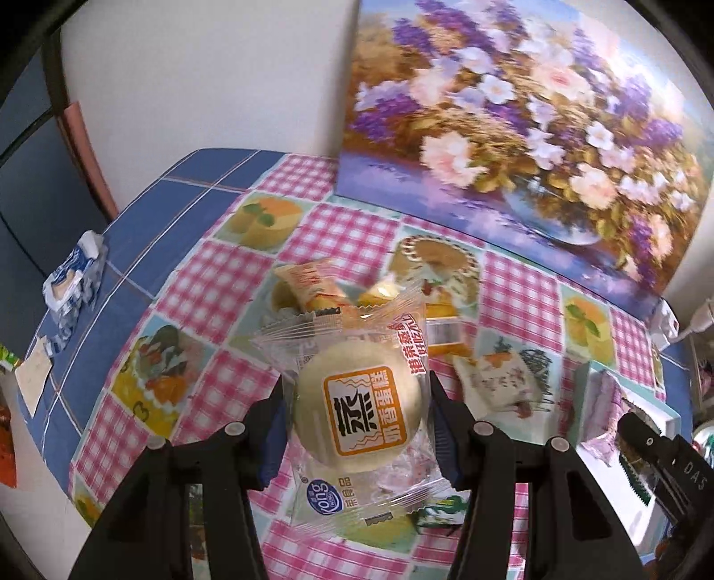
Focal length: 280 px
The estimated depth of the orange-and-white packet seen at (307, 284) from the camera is 0.251 metres.
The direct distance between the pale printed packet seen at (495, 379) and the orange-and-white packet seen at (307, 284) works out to 0.197 metres.
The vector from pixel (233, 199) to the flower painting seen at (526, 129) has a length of 0.433 metres.
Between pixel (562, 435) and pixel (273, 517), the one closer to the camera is pixel (273, 517).
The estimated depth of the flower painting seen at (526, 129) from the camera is 0.229 metres.
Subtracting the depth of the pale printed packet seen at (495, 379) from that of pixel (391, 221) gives 0.137 metres.
